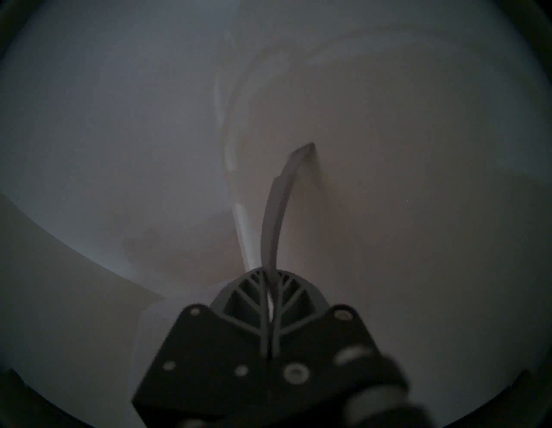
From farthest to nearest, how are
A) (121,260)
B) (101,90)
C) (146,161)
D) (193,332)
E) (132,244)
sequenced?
(121,260) > (132,244) > (146,161) > (101,90) > (193,332)

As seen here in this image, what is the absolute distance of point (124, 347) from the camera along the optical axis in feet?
1.586

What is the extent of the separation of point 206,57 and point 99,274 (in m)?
0.599

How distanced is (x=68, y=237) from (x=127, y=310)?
262 mm

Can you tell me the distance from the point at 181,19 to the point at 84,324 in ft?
2.120

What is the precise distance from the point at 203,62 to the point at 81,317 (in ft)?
2.001

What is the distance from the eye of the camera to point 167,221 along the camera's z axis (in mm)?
431

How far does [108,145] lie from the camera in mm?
295

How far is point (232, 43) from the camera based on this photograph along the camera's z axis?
0.733ft

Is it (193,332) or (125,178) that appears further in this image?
(125,178)

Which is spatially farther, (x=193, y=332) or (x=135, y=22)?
(x=135, y=22)

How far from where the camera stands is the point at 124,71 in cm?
22.6

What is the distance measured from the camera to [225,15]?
0.663 ft

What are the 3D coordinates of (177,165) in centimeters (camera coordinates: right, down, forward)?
(-15.8, -7.6, 34.1)

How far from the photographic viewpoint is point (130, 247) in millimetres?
483

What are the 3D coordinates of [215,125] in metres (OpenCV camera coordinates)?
(-0.084, -0.126, 0.300)

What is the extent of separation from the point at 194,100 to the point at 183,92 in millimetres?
18

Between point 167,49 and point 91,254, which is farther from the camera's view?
point 91,254

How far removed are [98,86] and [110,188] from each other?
18.6 cm

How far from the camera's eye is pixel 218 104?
0.278 metres

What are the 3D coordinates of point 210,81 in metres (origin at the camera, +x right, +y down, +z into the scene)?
(-0.080, -0.168, 0.256)

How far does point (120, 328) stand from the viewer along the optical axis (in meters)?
0.498

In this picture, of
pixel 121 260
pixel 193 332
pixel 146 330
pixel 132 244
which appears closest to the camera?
pixel 193 332
